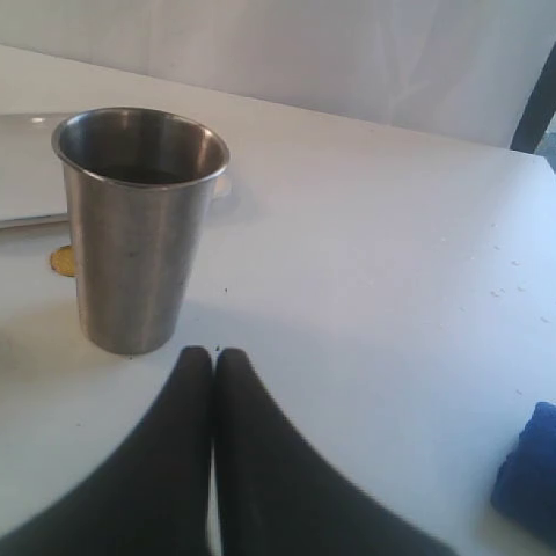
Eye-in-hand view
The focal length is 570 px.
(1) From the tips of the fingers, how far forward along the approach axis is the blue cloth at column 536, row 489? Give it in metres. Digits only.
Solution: 0.12
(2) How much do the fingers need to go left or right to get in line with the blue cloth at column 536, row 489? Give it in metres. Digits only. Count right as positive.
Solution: 0.16
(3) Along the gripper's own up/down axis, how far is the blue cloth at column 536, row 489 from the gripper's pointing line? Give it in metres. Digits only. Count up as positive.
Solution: -0.13
